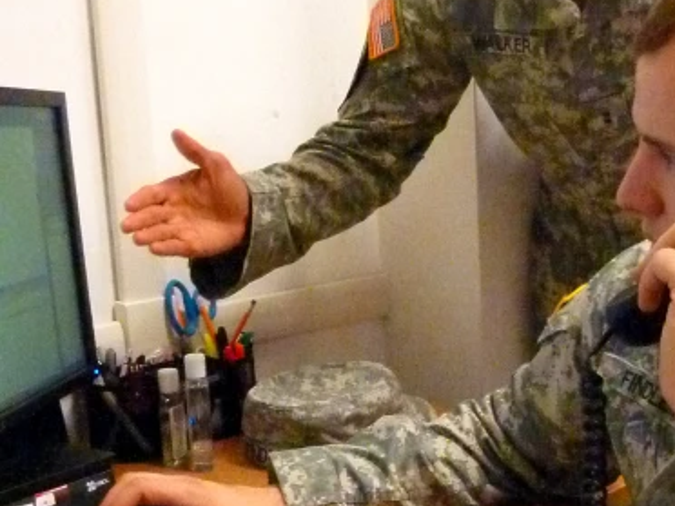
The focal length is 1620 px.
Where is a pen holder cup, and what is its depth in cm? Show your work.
Position in the image: (229, 392)
Edge pixels: (222, 436), (249, 347)
Size in the image = √((249 − 222)² + (436 − 347)²) = 93 px
True size ≈ 9.3 cm
Distance = focal length × true size ÷ size in the image = 1620 × 9.3 ÷ 93 = 162.0 cm
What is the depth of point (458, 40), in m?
1.671
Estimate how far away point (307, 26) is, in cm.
178.6
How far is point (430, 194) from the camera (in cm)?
182.8
